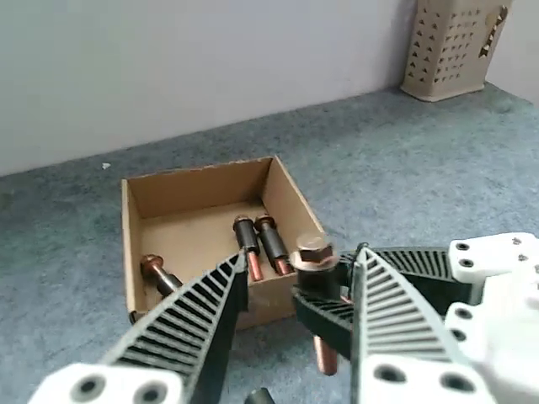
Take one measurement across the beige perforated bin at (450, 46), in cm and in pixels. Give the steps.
True size ~ 14.5 cm
Edges: (410, 39), (492, 55)
Size in pixels = sqrt((492 - 410)**2 + (55 - 39)**2) = 84 px
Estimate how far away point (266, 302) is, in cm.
27.9
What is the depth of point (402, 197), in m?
0.429
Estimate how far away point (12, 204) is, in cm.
40.4
